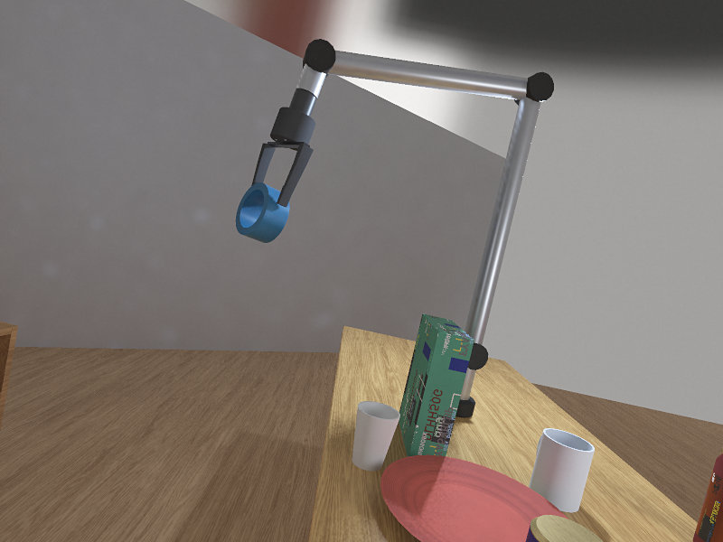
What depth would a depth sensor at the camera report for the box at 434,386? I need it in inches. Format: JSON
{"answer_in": 28.2}

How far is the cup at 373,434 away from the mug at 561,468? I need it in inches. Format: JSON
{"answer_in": 11.2}

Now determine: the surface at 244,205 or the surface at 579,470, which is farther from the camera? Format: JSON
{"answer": "surface at 244,205"}

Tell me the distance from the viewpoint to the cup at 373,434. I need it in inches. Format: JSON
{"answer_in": 25.7}

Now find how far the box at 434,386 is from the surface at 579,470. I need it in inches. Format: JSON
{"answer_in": 9.4}

